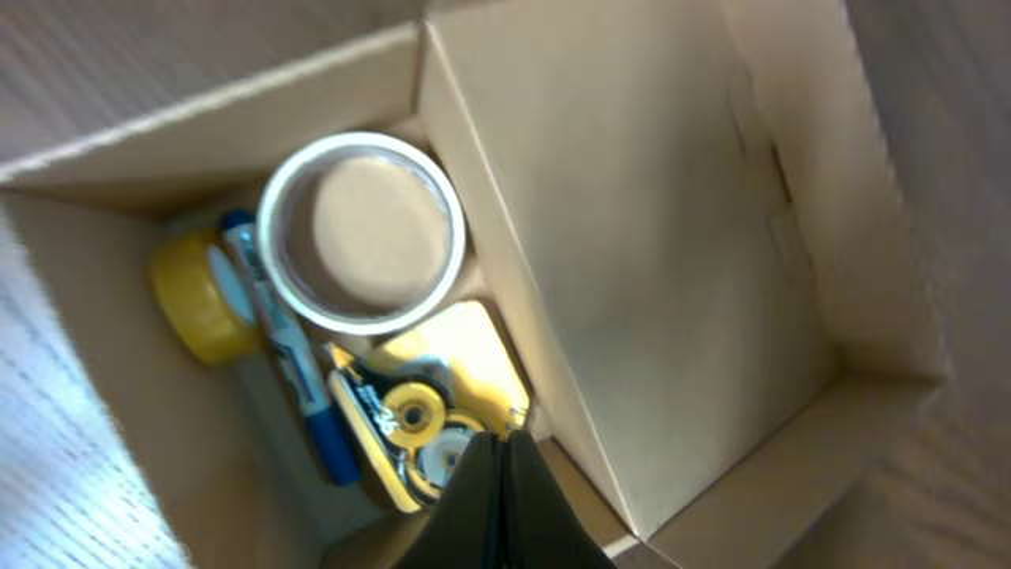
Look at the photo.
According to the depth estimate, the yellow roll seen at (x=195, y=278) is 199 millimetres from the camera.
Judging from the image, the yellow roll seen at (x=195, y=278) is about 54 millimetres long.
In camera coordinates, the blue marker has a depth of 233 millimetres.
